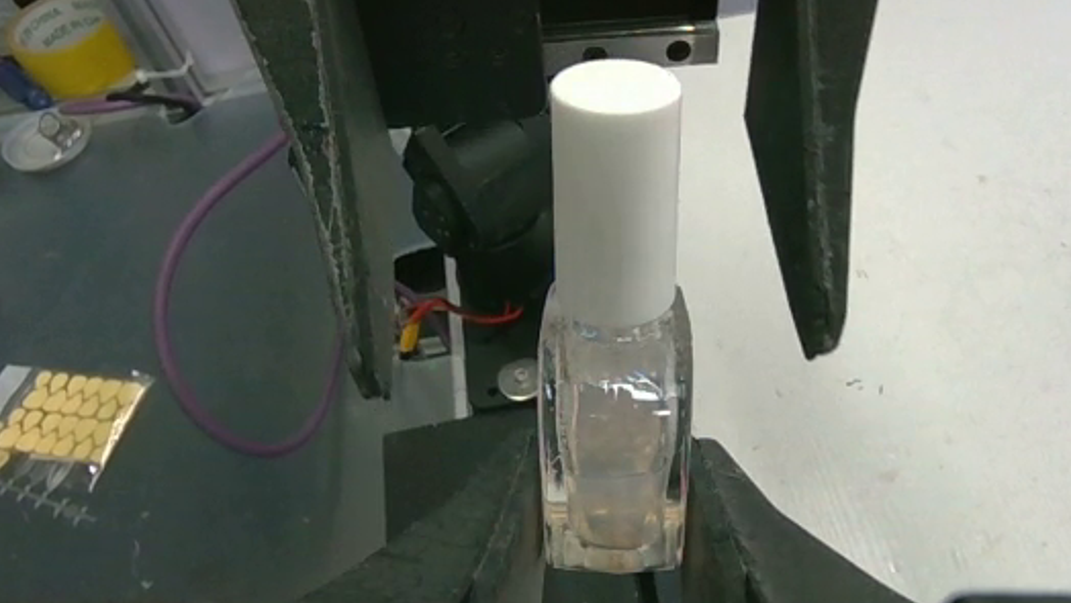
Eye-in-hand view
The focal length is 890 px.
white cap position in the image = <614, 191>
